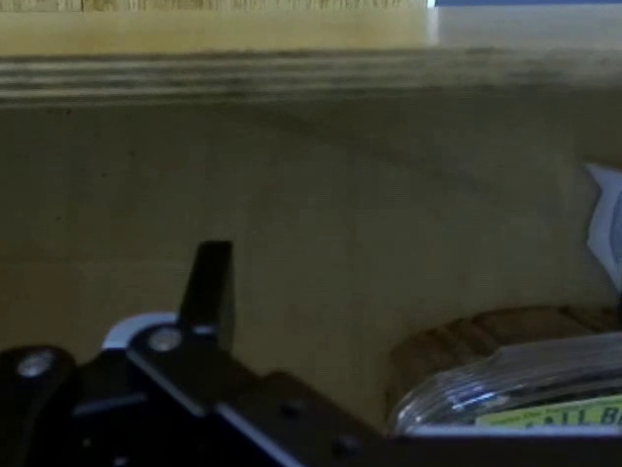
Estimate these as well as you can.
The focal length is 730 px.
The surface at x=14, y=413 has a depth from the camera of 9.7 centimetres.
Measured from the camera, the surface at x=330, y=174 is 26.7 centimetres away.
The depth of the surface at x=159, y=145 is 25.2 centimetres.
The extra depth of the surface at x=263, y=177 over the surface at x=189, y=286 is 12.7 centimetres.
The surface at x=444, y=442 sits 9.4 centimetres from the camera.
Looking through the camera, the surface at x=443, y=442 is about 9.4 centimetres away.
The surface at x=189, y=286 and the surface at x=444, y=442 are 6.0 centimetres apart.
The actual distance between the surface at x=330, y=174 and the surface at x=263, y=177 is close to 2.5 centimetres.
